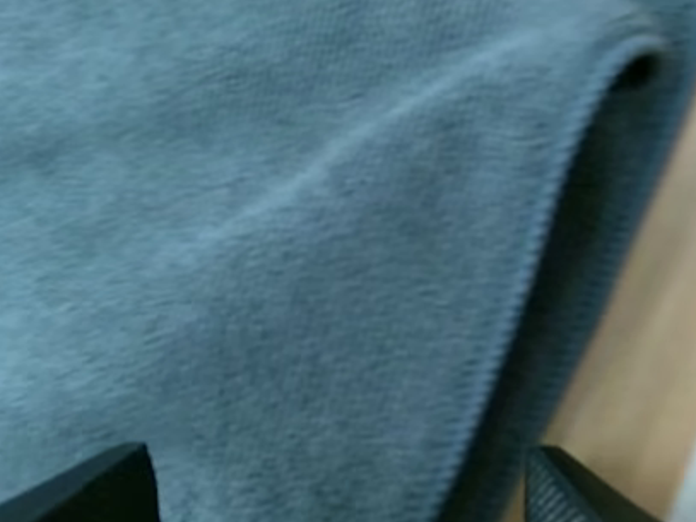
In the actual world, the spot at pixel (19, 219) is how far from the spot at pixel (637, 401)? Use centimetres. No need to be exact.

18 cm

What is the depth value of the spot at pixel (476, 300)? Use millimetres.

124 mm

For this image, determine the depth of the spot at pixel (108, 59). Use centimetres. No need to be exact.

20 cm

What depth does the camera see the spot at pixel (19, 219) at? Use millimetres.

203 mm

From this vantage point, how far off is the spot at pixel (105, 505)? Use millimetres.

101 mm

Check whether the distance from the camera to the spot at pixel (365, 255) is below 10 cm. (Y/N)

N

